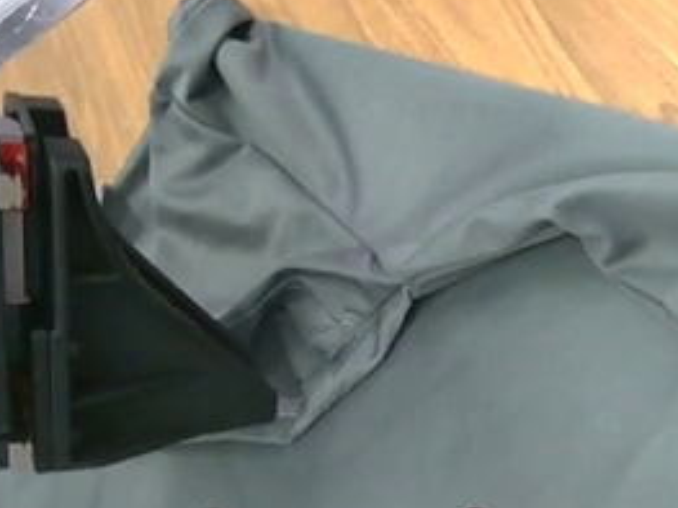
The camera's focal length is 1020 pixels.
Query: Camera-to-crumpled sleeve located at x=287, y=225 range in inches? Return JSON.
Result: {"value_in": 16.5}
Query: Does the spot at x=60, y=181 sit beyond the 5 in mark from the camera? Return JSON.
Result: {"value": true}
Query: How far from the spot at x=516, y=266 is the crumpled sleeve located at x=287, y=225 in inches? Return JSON.
Result: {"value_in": 4.3}
Query: Distance of the spot at x=439, y=362 from camera < 20 in? Return JSON.
Result: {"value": true}
Query: Estimate the distance from the camera to the spot at x=560, y=434. In inches, please. Return JSON.
Result: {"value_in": 12.3}
Query: How far is the spot at x=367, y=70 from me, looking through this camera in inches? Return JSON.
Result: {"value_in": 16.8}
Query: Do you think the spot at x=516, y=266 or the spot at x=297, y=233 is closer to the camera? Return JSON.
Result: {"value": "spot at x=516, y=266"}
